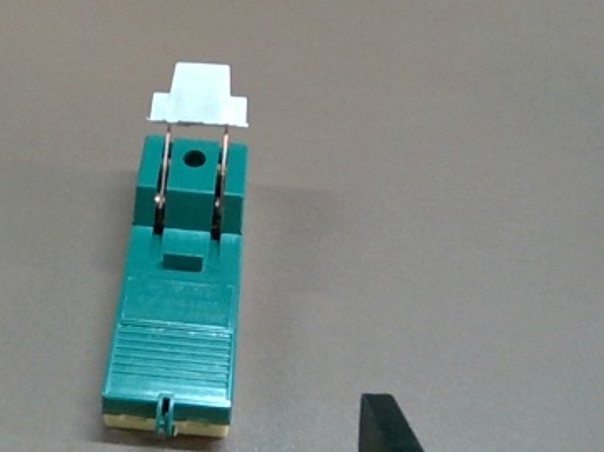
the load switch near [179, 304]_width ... 4.1 cm
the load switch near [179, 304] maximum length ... 14.0 cm
